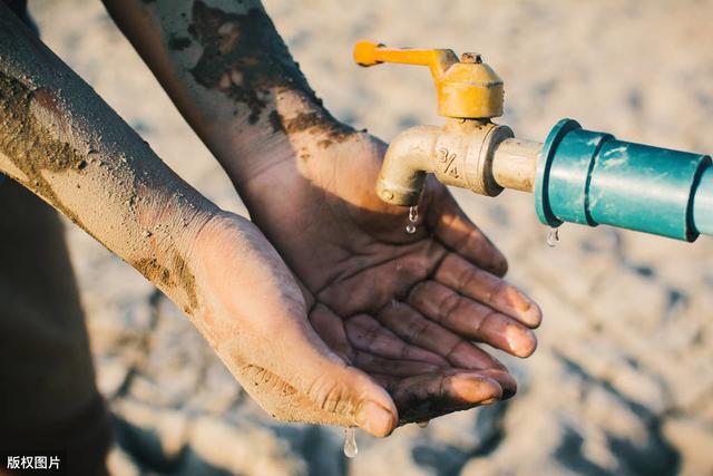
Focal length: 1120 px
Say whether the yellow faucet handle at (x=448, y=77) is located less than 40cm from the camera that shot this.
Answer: No
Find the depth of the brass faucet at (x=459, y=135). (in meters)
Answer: It's roughly 0.534m from the lens.
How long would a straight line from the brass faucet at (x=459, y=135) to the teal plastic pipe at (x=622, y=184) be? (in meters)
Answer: The distance is about 0.092m.
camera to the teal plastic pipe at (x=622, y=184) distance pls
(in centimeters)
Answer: 47.2cm or so.
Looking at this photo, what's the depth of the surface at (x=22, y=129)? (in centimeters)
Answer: Maybe 51.7cm.
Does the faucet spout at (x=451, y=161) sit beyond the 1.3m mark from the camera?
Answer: No
